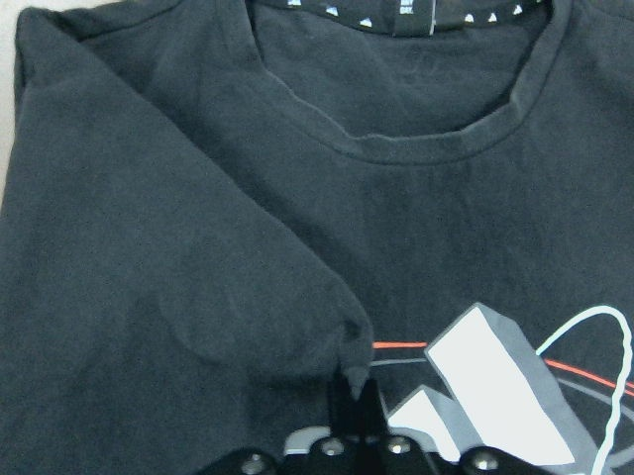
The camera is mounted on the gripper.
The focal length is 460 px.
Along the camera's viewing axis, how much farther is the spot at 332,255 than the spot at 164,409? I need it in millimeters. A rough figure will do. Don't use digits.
thirty-six millimetres
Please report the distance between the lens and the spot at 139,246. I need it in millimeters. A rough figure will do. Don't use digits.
two hundred thirty-four millimetres
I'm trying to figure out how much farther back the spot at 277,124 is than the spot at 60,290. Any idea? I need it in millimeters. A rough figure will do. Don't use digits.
fifty-three millimetres
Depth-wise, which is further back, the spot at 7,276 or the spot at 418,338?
the spot at 418,338
